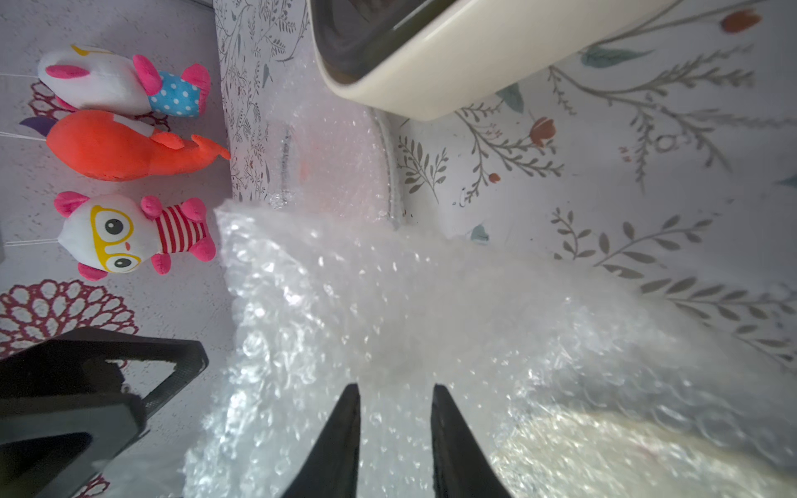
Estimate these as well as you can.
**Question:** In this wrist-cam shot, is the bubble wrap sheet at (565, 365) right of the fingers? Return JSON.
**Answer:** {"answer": true}

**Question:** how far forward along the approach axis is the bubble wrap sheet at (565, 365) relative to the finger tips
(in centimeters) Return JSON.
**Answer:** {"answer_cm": 3.6}

